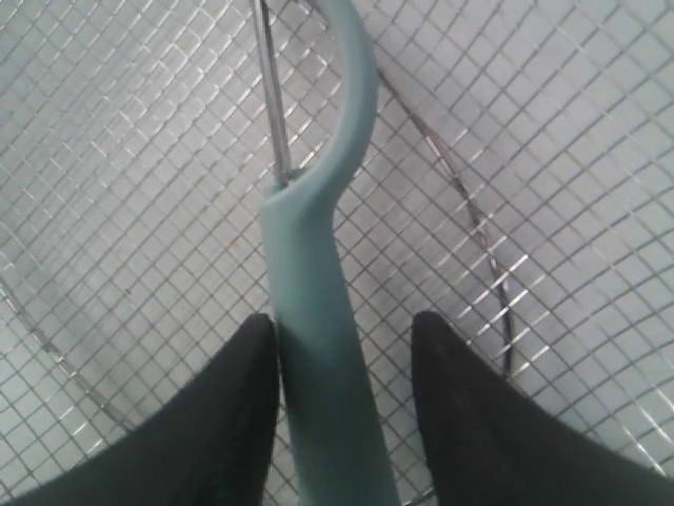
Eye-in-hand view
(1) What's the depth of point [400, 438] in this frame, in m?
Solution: Somewhere near 0.138 m.
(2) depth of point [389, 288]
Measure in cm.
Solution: Estimated at 14.0 cm.
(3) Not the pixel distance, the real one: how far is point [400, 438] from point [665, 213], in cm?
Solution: The distance is about 8.6 cm.
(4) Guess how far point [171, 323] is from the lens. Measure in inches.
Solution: That's 6.1 in.
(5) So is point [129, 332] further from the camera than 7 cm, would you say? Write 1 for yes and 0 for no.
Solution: 1
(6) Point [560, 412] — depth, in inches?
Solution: I'd estimate 5.2 in.
